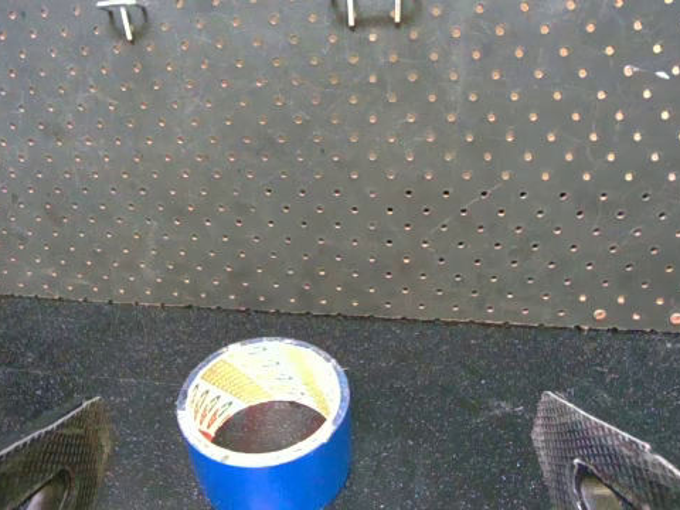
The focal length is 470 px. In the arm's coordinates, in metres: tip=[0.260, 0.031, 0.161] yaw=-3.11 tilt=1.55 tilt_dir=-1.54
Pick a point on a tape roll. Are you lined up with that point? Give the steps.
Tape roll: pixel (268, 424)
Spot straight below the gripper: below the picture
Error right in the picture ≈ -0.044 m
Error up in the picture ≈ 0.128 m
Picture right, in the arm's axes = (cos(yaw), sin(yaw)) = (cos(-3.11), sin(-3.11)) = (-1.000, -0.032)
Picture up, in the arm's axes = (-sin(yaw), cos(yaw)) = (0.032, -1.000)
Move = error right · picture right + error up · picture up = -0.044 · (-1.000, -0.032) + 0.128 · (0.032, -1.000) = (0.048, -0.127) m
New position = tip + move = (0.260, 0.031) + (0.048, -0.127) = (0.308, -0.096) m
Length of the move = √(0.048² + (-0.127)²) = 0.136 m
Lined up (within 0.02 m)? 0.136 ≥ 0.02, so no
